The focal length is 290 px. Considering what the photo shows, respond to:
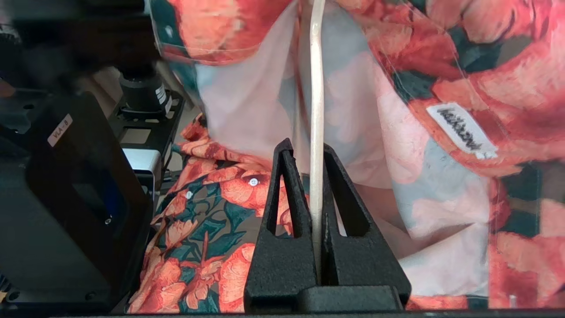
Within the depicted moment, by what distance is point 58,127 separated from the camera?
0.921 ft

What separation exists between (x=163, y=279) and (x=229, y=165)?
19.0 centimetres

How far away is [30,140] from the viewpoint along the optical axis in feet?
0.827

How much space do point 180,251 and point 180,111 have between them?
1.368 ft

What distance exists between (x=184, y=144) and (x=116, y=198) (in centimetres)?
17.8

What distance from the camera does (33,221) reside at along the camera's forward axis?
279 mm

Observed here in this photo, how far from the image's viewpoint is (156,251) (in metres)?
0.420

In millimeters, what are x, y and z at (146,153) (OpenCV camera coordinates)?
(-276, -16, 570)

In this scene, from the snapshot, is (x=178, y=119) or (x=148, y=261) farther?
(x=178, y=119)

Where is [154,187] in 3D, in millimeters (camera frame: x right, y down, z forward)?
(-245, 50, 538)

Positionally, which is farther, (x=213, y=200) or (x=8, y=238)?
(x=213, y=200)

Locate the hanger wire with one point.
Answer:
(317, 88)

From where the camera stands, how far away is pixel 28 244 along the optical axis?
0.307 m

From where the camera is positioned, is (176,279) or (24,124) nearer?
(24,124)

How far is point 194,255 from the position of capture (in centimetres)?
37.0

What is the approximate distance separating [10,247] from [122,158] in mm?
158

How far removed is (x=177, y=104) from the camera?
710mm

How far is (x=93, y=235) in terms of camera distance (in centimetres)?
34.8
